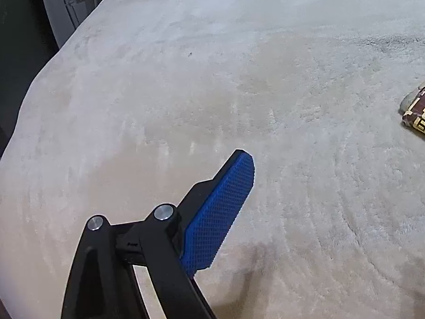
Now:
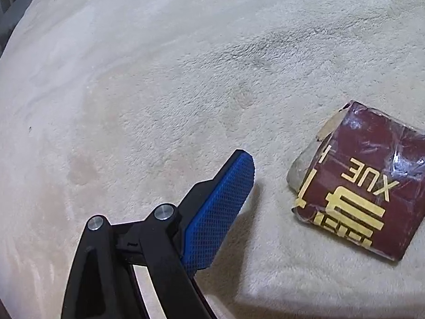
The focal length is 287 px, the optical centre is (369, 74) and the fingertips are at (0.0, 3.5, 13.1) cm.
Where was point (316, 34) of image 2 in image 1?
[416, 41]
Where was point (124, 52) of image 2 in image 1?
[286, 24]
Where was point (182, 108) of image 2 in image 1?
[338, 63]
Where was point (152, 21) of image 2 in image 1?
[303, 10]
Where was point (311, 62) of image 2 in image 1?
[412, 56]
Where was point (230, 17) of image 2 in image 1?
[368, 21]
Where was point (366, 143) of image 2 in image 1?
out of view
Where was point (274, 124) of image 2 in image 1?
[392, 81]
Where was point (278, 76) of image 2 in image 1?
[394, 59]
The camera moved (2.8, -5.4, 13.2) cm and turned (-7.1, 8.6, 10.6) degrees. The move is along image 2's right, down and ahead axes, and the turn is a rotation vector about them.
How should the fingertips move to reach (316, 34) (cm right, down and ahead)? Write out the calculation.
In image 1: (416, 41)
Lens distortion: small
Without the rotation = (416, 41) rotated by (7.1, -8.6, -10.6) degrees = (363, 1)
Shift in x = 363 − 316 = 47 px
Pixels from centre = 363 − 369 = -6 px
Depth = (focal length × move right − pixels from centre × move ahead) / shift = (287 × 2.8 − (-6) × 13.2) / 47 = (803.6 − (-79.2)) / 47 = 882.8 / 47 = 18.8 cm
Right of the camera ≈ -3.6 cm
Down from the camera ≈ -2.7 cm
Offset = (right, down, depth) − fingertips = (-3.6, -2.7, 18.8) − (0.0, 3.5, 13.1) = (-3.6, -6.2, 5.7) cm
Between the fingers? no
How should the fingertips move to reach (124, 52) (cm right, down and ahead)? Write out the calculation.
In image 1: (286, 24)
Lens distortion: too large to triangulate
Depth by eye ≈ 15.8 cm
Right of the camera ≈ -18.6 cm
Down from the camera ≈ -1.7 cm
Offset = (right, down, depth) − fingertips = (-18.6, -1.7, 15.8) − (0.0, 3.5, 13.1) = (-18.6, -5.2, 2.7) cm
Between the fingers? no
